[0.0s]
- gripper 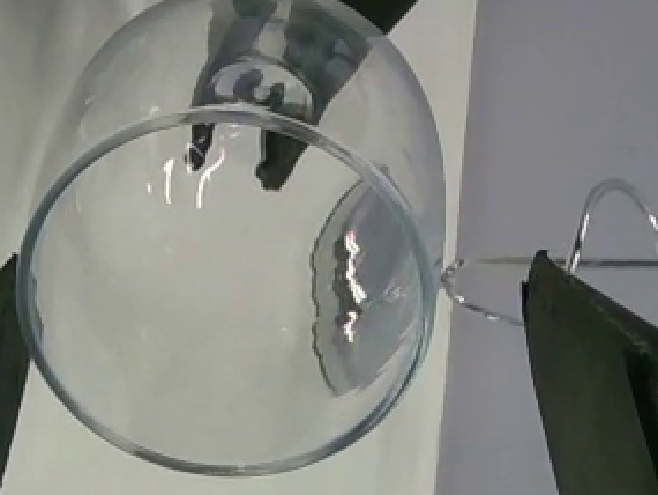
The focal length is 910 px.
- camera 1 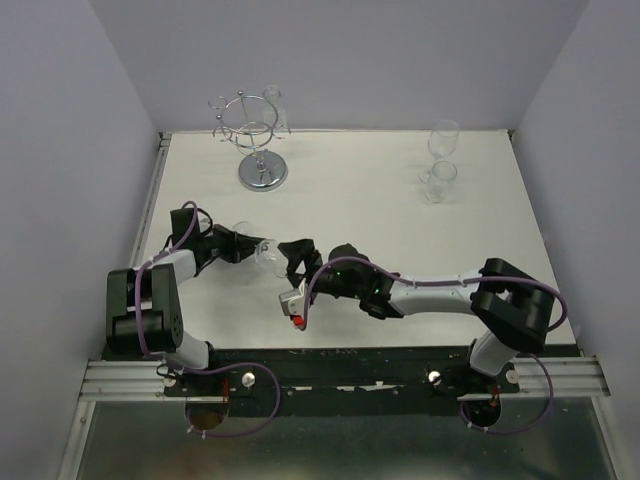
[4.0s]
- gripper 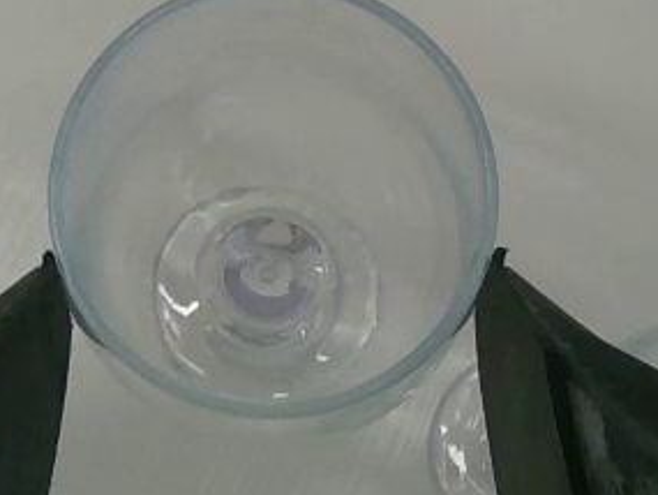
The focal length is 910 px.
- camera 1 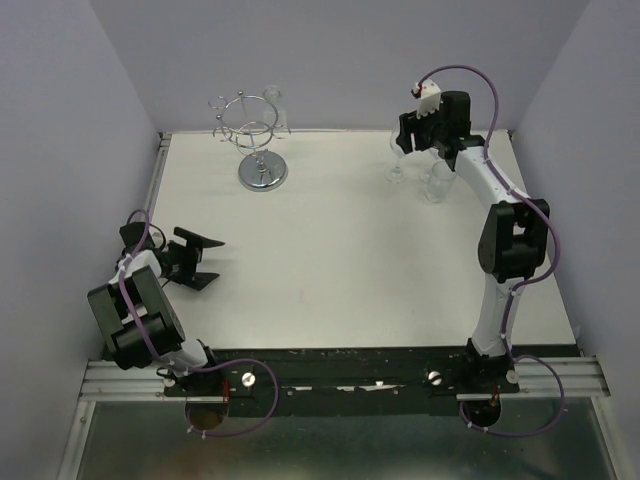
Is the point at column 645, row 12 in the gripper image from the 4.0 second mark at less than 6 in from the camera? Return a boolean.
false

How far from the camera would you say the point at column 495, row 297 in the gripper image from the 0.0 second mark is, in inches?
28.3

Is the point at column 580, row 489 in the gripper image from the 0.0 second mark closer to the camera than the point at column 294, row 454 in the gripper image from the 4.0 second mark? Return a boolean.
true

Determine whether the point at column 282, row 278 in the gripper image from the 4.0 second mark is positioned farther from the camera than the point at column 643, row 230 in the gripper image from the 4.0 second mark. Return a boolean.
false

